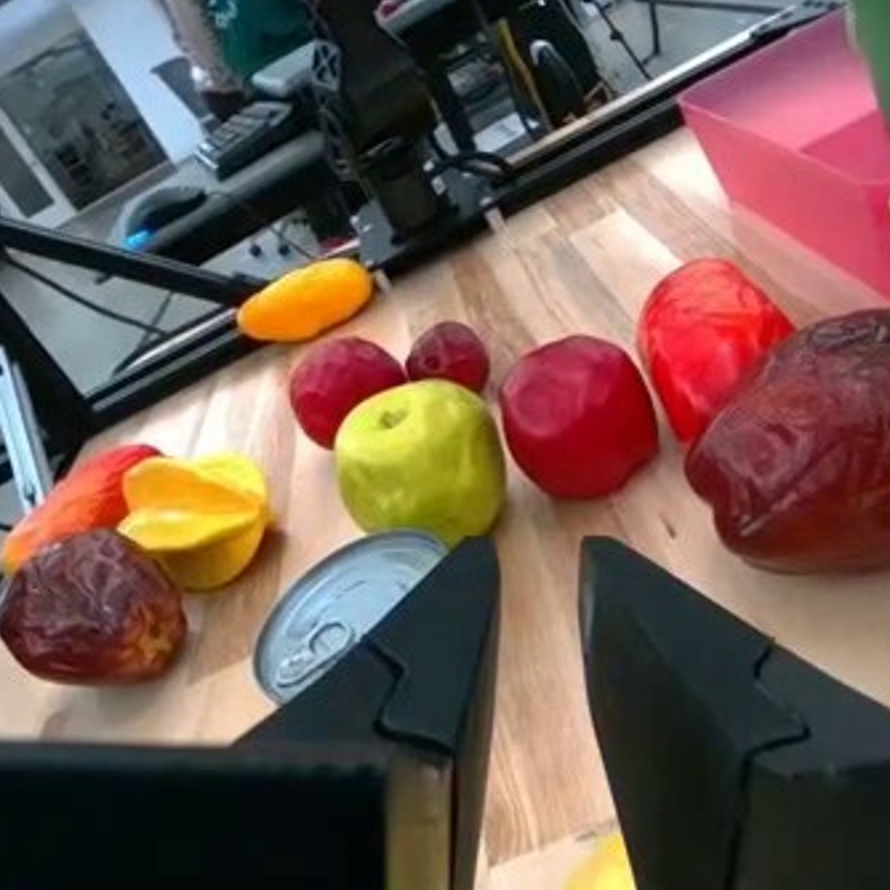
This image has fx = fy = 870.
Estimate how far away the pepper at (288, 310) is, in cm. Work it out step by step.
True span ≈ 11.1 cm
Edge pixels: (247, 332), (366, 272)
Span in pixels = √((366 - 247)² + (332 - 272)²) = 133 px
Distance from the camera = focal length × true span / span in pixels = 870 × 11.1 / 133 = 72.6 cm
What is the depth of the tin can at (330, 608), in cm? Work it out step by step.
True span ≈ 8.0 cm
Edge pixels: (260, 679), (407, 532)
Span in pixels = √((407 - 260)² + (679 - 532)²) = 208 px
Distance from the camera = focal length × true span / span in pixels = 870 × 8.0 / 208 = 33.5 cm
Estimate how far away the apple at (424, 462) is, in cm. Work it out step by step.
True span ≈ 7.0 cm
Edge pixels: (337, 462), (502, 462)
Span in pixels = 502 - 337 = 165 px
Distance from the camera = focal length × true span / span in pixels = 870 × 7.0 / 165 = 36.9 cm
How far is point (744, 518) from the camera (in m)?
0.26
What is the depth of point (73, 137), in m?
4.44
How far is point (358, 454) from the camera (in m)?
0.37
